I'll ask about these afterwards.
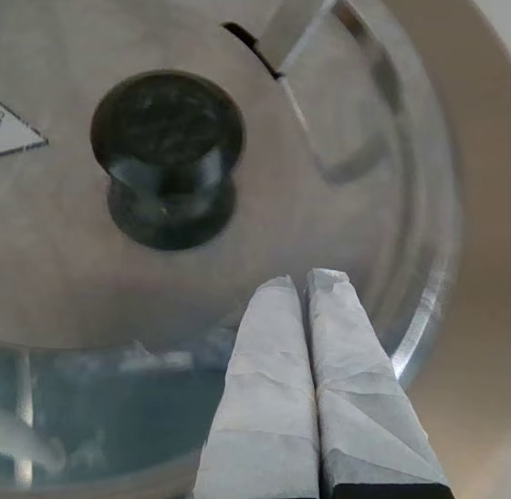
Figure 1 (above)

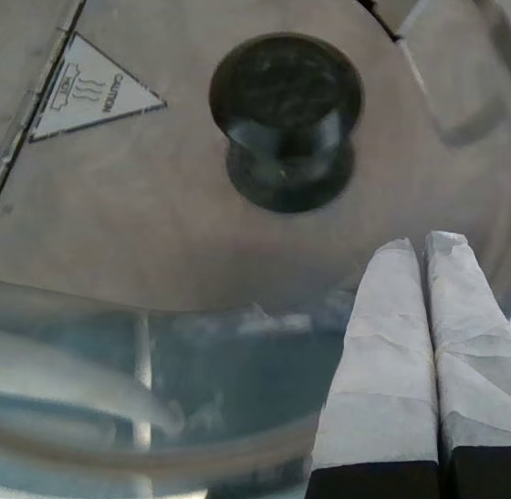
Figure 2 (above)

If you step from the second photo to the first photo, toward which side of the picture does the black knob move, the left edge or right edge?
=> left edge
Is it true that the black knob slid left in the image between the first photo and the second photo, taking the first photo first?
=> no
